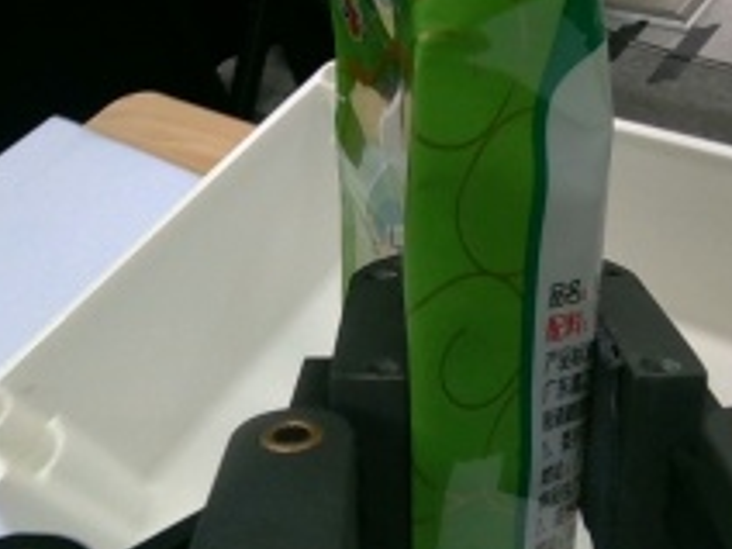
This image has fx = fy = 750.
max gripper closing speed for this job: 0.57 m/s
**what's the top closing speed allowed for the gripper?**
the top closing speed is 0.57 m/s.

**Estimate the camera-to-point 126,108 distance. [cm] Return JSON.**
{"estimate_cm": 52.3}

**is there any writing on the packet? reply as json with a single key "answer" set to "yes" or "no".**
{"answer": "yes"}

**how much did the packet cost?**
i can't tell the price from the photo.

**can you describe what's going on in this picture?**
a dark gripper is holding a shiny green and white packet upright, with printed chinese text down its side. behind it is a white bin or tray, with a pale flat sheet and something wood-coloured off to the left. the background at the top left is very dark.

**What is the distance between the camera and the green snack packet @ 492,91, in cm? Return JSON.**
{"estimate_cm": 6.5}

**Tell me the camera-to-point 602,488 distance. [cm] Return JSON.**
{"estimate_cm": 7.9}

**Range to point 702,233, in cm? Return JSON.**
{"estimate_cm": 24.0}

